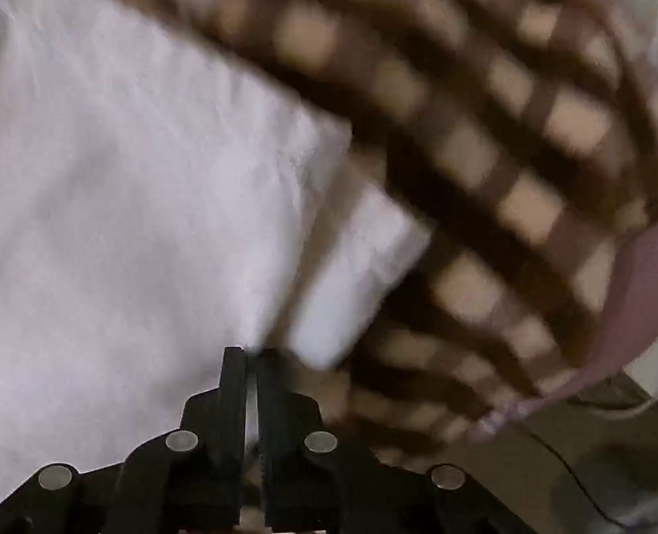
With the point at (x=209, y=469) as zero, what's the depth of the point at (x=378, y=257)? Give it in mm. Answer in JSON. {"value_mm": 39}
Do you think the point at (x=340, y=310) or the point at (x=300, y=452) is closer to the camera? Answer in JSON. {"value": "point at (x=300, y=452)"}
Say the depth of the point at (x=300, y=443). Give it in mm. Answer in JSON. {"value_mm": 74}
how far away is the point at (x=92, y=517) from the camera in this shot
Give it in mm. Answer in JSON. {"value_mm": 55}
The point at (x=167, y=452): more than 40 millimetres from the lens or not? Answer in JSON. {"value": true}
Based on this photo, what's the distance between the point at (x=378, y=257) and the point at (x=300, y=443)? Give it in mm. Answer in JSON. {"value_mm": 53}
